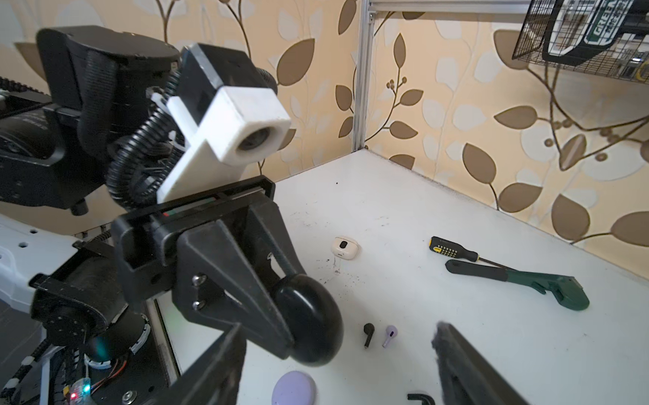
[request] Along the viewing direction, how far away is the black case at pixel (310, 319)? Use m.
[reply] 0.130 metres
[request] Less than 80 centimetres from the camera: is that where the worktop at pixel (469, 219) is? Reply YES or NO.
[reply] YES
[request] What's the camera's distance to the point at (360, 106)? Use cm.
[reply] 88.3 centimetres
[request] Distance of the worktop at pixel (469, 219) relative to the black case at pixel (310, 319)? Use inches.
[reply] 23.1 inches
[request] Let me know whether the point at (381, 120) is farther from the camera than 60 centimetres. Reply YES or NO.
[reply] YES
